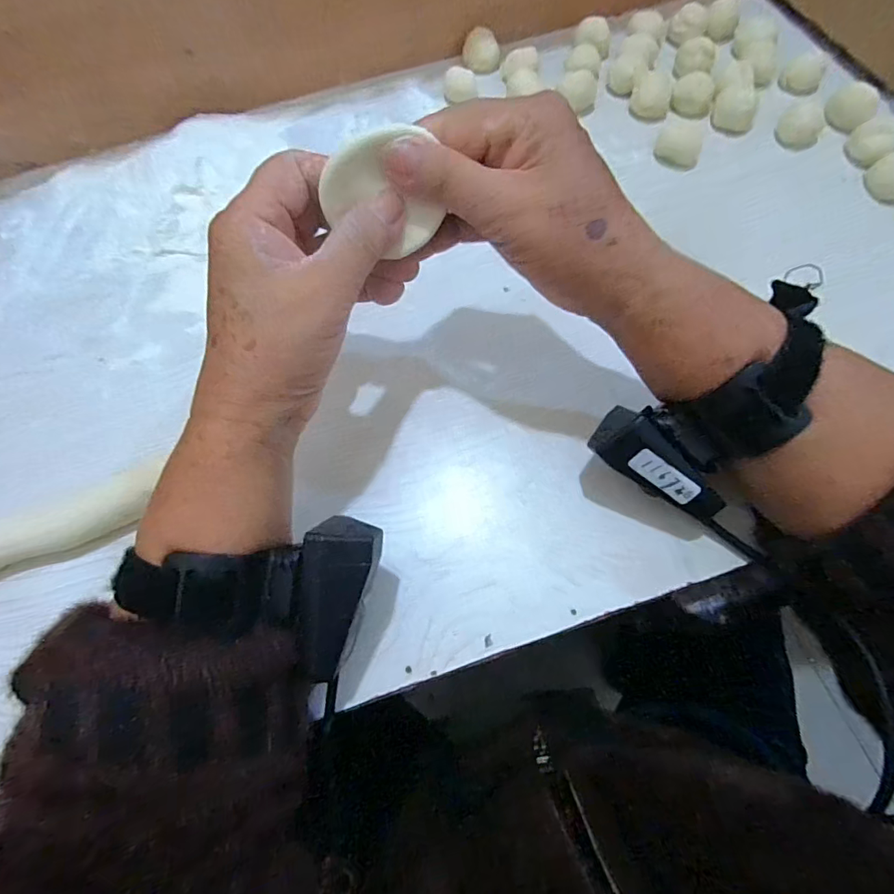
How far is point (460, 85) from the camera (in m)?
0.39
